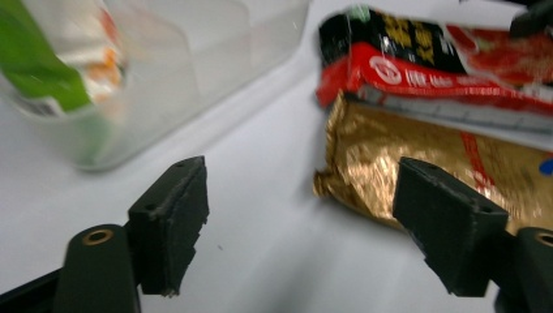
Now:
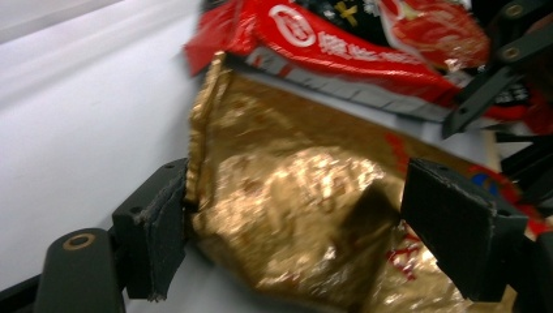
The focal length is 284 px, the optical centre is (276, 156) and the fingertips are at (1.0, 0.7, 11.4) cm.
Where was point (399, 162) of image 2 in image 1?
[467, 151]
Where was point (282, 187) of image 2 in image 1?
[382, 163]
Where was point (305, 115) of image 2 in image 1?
[396, 123]
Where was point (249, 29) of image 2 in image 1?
[356, 76]
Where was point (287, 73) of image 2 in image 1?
[384, 100]
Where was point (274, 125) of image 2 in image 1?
[376, 130]
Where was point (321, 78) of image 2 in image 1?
[409, 102]
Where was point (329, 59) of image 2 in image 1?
[414, 89]
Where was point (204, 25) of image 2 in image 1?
[325, 76]
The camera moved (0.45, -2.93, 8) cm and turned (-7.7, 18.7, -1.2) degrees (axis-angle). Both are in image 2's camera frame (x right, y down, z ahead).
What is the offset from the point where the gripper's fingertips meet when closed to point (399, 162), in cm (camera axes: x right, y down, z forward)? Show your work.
Same point in image 1: (467, 151)
Lens distortion: small
With the camera's turn undone = (467, 151) rotated by (7.7, -18.7, 1.2) degrees = (355, 118)
Parallax in x = 355 - 399 = -44 px
Pixels from centre = 355 - 276 = 79 px
Depth = (focal length · move right - pixels from centre · move ahead) / parallax = (284 · 0.45 - 79 · 8) / (-44) = (127.8 - 632) / (-44) = -504.2 / (-44) = 11.5 cm
Right of the camera = (x - centre x) · depth / focal length = (399 - 276) · 11.5 / 284 = 5.0 cm
Down from the camera = (y - centre y) · depth / focal length = (162 - 156) · 11.5 / 284 = 0.2 cm
From the fingertips = (right, down, depth) - fingertips = (5.0, 0.2, 11.5) - (1.0, 0.7, 11.4) = (4.0, -0.5, 0.1) cm
Would closing now pinch that exact spot? maybe
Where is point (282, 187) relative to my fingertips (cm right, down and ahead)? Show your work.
Same point in image 1: (382, 163)
Lens distortion: small
With the camera's turn undone = (382, 163) rotated by (7.7, -18.7, 1.2) degrees = (285, 126)
Parallax in y = 126 - 187 = -61 px
Pixels from centre = 126 - 156 = -30 px
Depth = (focal length · move down - pixels from centre · move ahead) / parallax = (284 · (-2.93) - (-30) · 8) / (-61) = (-832.12 - (-240)) / (-61) = -592.12 / (-61) = 9.7 cm
Right of the camera = (x - centre x) · depth / focal length = (282 - 276) · 9.7 / 284 = 0.2 cm
Down from the camera = (y - centre y) · depth / focal length = (187 - 156) · 9.7 / 284 = 1.1 cm
From the fingertips = (right, down, depth) - fingertips = (0.2, 1.1, 9.7) - (1.0, 0.7, 11.4) = (-0.8, 0.4, -1.7) cm
Would closing now pinch that exact spot? yes
